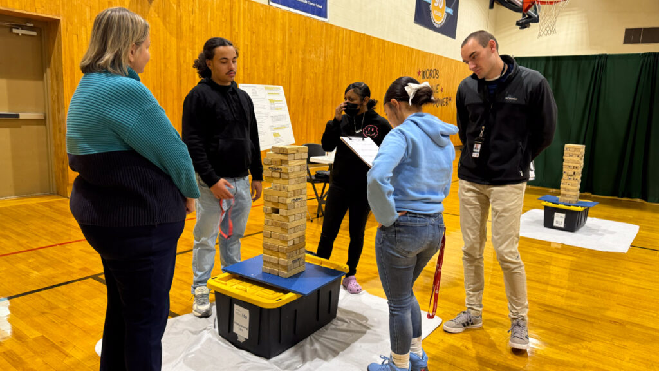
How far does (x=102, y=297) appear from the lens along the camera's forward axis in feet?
9.89

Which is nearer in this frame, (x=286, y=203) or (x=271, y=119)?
(x=286, y=203)

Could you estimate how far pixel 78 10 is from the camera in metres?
5.49

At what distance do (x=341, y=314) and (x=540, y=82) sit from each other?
1.87 meters

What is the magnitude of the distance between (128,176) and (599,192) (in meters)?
8.86

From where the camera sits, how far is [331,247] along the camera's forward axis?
3.14 metres

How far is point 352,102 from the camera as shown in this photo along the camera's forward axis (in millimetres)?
3002

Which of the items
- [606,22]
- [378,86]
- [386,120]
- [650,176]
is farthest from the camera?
[606,22]

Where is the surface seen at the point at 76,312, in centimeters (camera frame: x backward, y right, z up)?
(-279, -163, -82)

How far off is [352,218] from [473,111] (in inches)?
42.5

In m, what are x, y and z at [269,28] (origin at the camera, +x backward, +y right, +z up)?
(-7.77, -1.08, 2.82)

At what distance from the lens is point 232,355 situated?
2.32 meters

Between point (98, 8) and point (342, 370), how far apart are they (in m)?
5.63

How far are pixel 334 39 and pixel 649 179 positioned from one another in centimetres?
652

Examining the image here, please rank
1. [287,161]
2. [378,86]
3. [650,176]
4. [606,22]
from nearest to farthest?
1. [287,161]
2. [650,176]
3. [378,86]
4. [606,22]

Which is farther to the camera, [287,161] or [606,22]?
[606,22]

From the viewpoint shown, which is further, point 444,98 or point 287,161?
point 444,98

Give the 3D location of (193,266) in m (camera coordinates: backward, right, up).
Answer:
(-2.76, -0.87, -0.52)

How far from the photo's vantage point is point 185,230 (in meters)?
4.70

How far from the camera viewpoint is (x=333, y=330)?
264cm

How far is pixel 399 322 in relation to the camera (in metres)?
1.91

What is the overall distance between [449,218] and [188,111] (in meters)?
4.33

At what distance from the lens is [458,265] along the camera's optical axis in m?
4.04
